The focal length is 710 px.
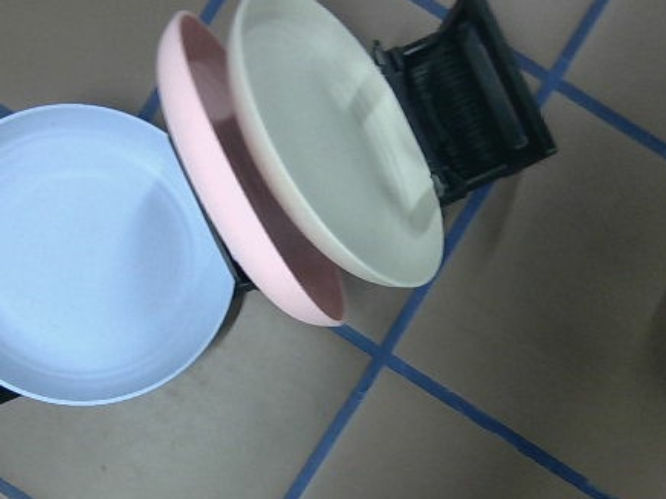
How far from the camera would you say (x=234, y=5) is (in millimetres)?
510

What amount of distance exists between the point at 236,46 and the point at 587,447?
373 millimetres

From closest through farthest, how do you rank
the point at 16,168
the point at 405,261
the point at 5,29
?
the point at 405,261 < the point at 16,168 < the point at 5,29

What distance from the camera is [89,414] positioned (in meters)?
0.507

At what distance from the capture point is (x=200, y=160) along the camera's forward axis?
329mm

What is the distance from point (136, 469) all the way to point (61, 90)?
0.922ft

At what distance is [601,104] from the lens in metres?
0.517

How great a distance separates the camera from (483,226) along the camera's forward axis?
0.514 m

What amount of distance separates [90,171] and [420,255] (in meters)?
0.230

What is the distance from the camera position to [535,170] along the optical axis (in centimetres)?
51.6

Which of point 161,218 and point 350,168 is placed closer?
point 350,168

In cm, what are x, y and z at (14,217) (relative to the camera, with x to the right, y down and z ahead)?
(-21.7, -2.2, 47.4)

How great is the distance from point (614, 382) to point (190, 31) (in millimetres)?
377

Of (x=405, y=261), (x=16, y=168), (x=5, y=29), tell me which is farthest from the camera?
(x=5, y=29)

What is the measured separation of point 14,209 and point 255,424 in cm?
22.7

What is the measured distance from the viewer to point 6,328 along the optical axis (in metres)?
0.465

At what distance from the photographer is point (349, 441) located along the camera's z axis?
20.16 inches

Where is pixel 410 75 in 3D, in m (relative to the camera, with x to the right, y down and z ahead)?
(0.053, -0.120, 0.496)

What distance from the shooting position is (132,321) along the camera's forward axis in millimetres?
480

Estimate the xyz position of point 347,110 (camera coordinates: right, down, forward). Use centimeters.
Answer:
(0.9, -9.0, 46.3)

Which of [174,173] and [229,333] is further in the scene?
[229,333]

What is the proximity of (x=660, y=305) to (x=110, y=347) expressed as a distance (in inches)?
15.37
